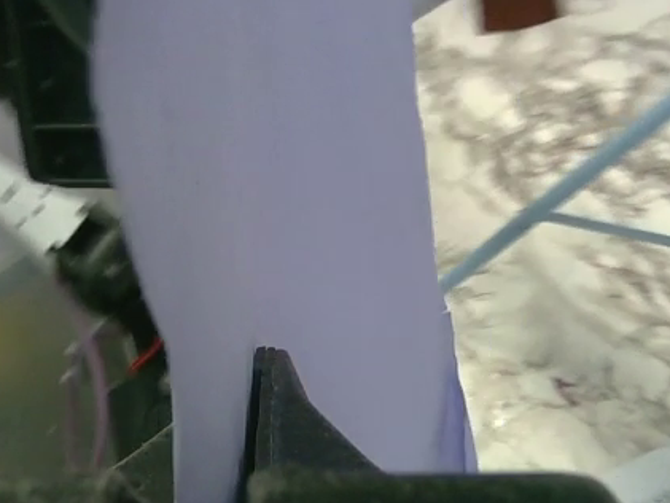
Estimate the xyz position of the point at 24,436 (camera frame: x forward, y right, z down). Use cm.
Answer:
(61.9, -32.4, 19.3)

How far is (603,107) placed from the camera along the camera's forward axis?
24.51 inches

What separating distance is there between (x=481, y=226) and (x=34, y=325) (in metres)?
0.53

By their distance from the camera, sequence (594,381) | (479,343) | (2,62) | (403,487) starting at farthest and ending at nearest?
(479,343), (594,381), (2,62), (403,487)

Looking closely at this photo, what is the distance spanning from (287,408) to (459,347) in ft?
1.42

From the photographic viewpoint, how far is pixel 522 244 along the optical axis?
0.56m

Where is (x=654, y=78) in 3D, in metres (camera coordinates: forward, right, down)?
(0.623, 0.305, -0.165)

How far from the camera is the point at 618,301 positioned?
494 millimetres

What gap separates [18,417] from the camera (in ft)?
2.09

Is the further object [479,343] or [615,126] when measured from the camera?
[615,126]

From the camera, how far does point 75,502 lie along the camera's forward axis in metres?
0.03

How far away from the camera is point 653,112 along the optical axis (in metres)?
0.34

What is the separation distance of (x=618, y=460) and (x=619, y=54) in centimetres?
42.6

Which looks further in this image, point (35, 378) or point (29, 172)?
point (35, 378)

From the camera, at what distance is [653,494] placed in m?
0.40

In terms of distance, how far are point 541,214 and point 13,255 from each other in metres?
0.72

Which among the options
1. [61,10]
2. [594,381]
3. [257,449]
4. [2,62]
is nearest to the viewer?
[257,449]

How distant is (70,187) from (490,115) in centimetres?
51.2

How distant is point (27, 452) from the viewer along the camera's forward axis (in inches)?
23.73

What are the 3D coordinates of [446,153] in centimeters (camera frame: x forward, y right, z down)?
(66.1, 11.4, -10.1)

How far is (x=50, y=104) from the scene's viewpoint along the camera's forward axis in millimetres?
244

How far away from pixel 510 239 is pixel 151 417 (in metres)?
0.36

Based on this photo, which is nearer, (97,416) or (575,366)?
(575,366)
